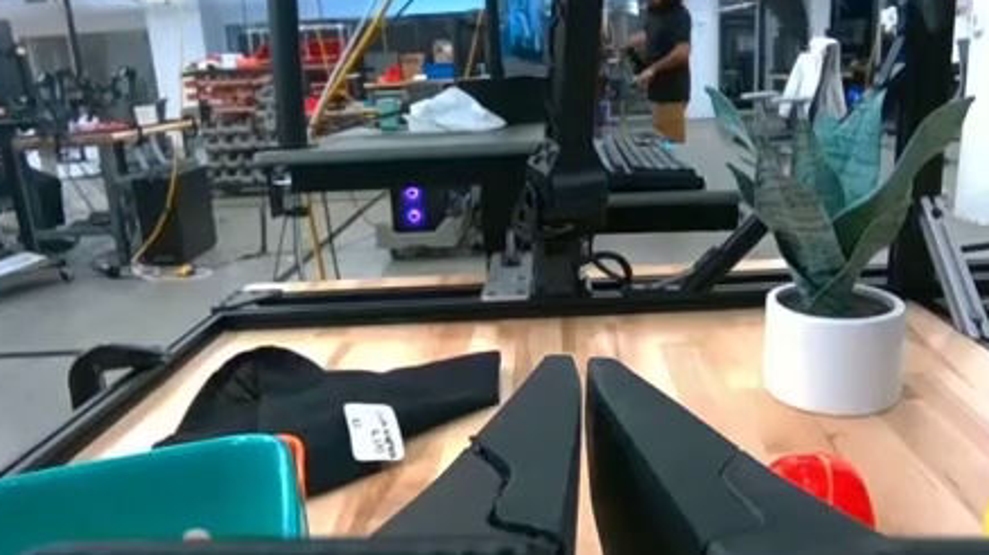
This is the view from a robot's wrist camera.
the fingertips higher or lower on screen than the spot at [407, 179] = Lower.
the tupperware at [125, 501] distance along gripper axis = 19 cm.
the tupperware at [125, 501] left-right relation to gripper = Left.
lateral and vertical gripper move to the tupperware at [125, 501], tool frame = 20 cm to the left, then 17 cm down.
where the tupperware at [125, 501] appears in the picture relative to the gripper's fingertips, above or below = Below.
